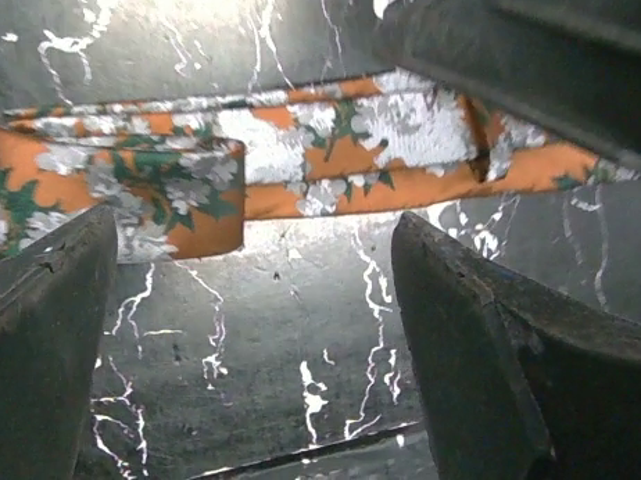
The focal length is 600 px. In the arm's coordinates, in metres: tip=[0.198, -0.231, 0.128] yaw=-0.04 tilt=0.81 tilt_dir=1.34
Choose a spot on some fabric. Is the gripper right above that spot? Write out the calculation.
Fabric: at (372, 143)
Going straight down, the gripper lands at: (217, 186)
Offset right in the picture ≈ 0.071 m
Offset up in the picture ≈ 0.013 m
Picture right, in the arm's axes = (cos(yaw), sin(yaw)) = (cos(-0.04), sin(-0.04)) = (0.999, -0.040)
Picture up, in the arm's axes = (-sin(yaw), cos(yaw)) = (0.040, 0.999)
Move = offset right × picture right + offset up × picture up = 0.071 × (0.999, -0.040) + 0.013 × (0.040, 0.999) = (0.071, 0.010) m
New position = tip + move = (0.198, -0.231) + (0.071, 0.010) = (0.269, -0.221) m
Length of the move = √(0.071² + 0.010²) = 0.072 m
Lined up (within 0.02 m)? 0.072 ≥ 0.02, so no
